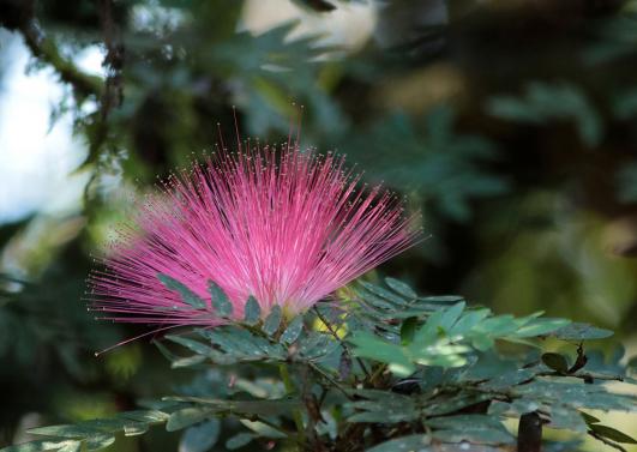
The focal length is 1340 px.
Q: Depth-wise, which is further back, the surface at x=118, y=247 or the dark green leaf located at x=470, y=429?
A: the surface at x=118, y=247
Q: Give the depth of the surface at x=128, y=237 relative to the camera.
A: about 329 millimeters
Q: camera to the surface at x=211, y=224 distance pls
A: about 321 millimeters
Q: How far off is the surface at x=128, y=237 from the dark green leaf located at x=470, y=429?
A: about 100 millimeters
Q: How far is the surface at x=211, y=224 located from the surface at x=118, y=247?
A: about 25 millimeters
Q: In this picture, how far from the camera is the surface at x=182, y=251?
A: about 322 millimeters
